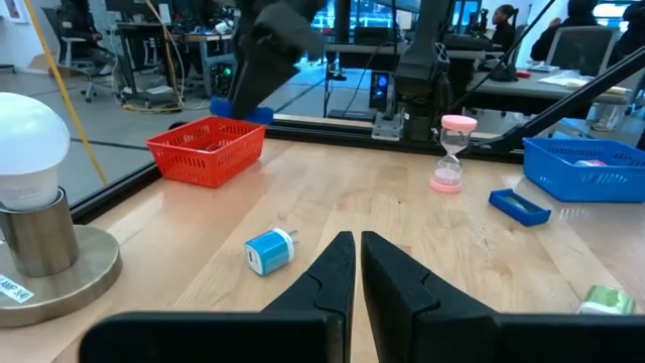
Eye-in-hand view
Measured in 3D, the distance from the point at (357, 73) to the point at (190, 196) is 74.5 centimeters.
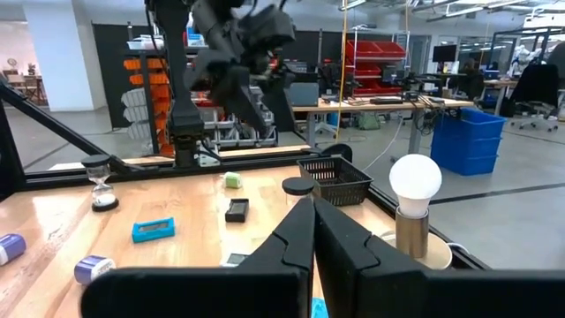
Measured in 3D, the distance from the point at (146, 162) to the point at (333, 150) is 50.0 centimeters.
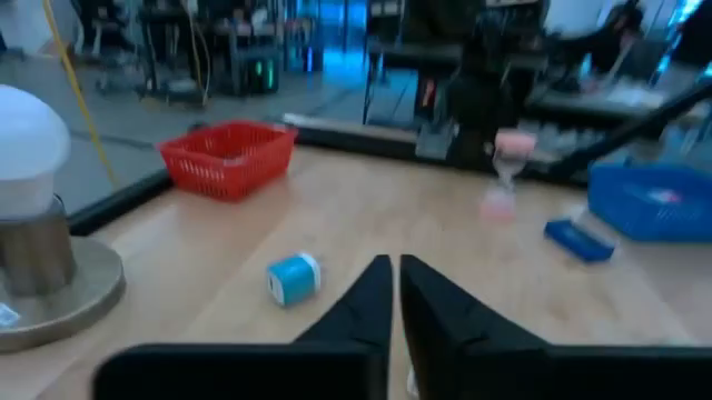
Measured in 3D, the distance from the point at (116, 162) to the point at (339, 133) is 246.1 centimeters.
